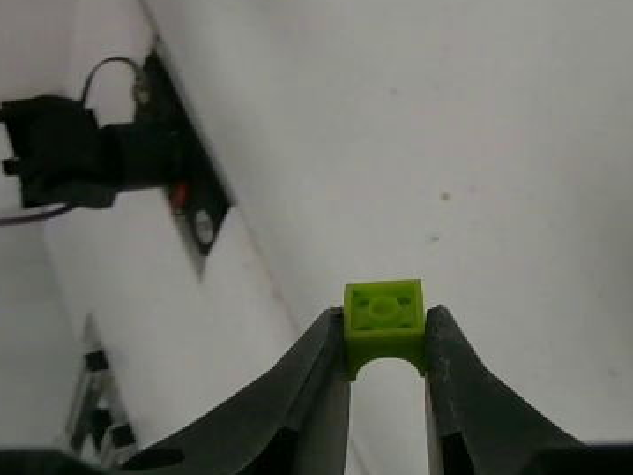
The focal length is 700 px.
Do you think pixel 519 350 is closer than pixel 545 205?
No

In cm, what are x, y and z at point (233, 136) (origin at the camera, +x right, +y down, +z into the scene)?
(-6.6, -8.2, 58.3)

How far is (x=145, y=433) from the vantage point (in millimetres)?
942

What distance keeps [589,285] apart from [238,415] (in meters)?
0.25

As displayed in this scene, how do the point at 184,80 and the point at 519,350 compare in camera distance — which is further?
the point at 184,80

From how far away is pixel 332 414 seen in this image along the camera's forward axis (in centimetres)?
11.0

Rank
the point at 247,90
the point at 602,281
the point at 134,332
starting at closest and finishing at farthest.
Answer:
the point at 602,281
the point at 247,90
the point at 134,332

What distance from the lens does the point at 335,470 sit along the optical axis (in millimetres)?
113

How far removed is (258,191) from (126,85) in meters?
0.28

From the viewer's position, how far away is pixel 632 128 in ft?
0.88

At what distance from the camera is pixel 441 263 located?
386 millimetres

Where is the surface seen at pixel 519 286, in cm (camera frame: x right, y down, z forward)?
(10.1, 2.5, 33.7)

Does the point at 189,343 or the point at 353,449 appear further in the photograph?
the point at 189,343

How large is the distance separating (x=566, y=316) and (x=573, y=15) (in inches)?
5.34

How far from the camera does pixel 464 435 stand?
7.9 cm

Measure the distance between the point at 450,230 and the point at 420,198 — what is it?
0.095 feet

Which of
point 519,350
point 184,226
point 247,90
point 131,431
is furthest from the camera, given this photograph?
point 131,431

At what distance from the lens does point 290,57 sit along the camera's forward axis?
48.5 centimetres

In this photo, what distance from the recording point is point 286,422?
88mm

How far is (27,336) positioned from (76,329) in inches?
2.83

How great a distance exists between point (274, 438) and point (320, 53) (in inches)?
15.67

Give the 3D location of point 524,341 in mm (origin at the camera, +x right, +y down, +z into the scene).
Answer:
(104, 52, 341)

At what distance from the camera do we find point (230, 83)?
0.57 m
